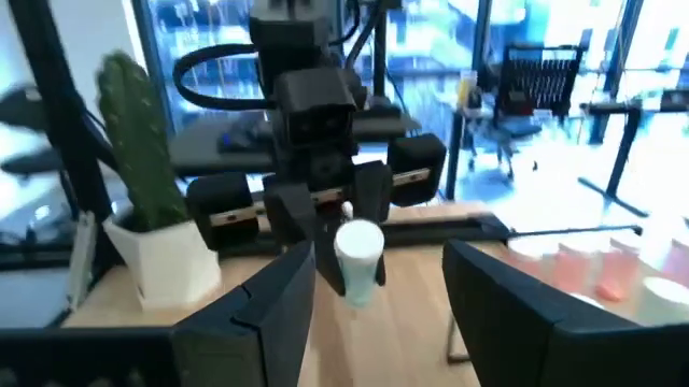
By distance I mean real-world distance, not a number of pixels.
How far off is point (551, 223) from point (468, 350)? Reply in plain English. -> Point (468, 350) and point (551, 223) sit about 113.1 in from each other.
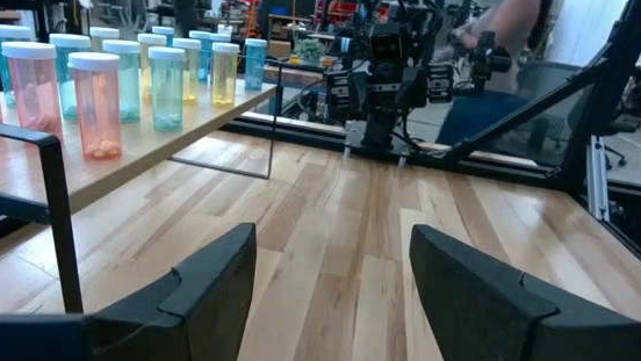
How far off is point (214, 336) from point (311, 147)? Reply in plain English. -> Point (311, 147) and point (214, 336) sit about 26.9 in from each other.
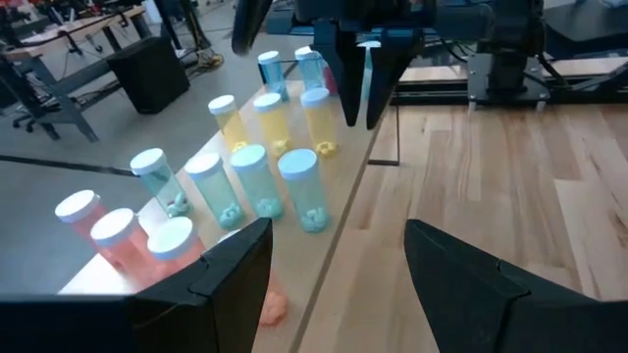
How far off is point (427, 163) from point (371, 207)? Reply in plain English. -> Point (371, 207) and point (427, 163) sit about 4.9 in from each other.
